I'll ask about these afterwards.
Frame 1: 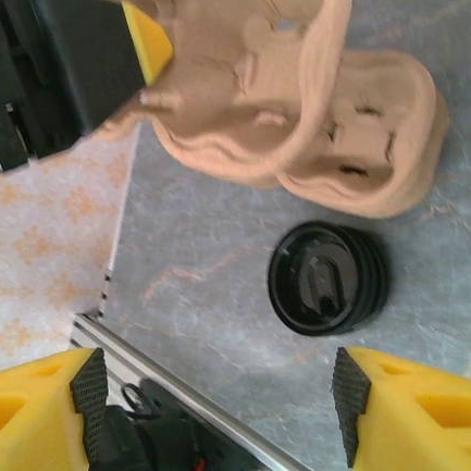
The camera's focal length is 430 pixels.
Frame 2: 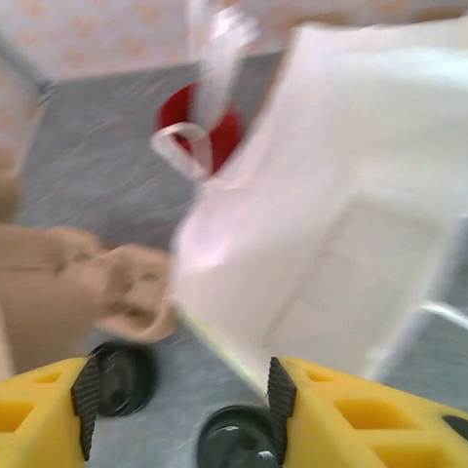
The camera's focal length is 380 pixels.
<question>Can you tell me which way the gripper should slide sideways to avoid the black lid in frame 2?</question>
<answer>Right</answer>
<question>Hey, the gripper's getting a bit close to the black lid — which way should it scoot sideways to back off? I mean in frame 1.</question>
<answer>Left</answer>
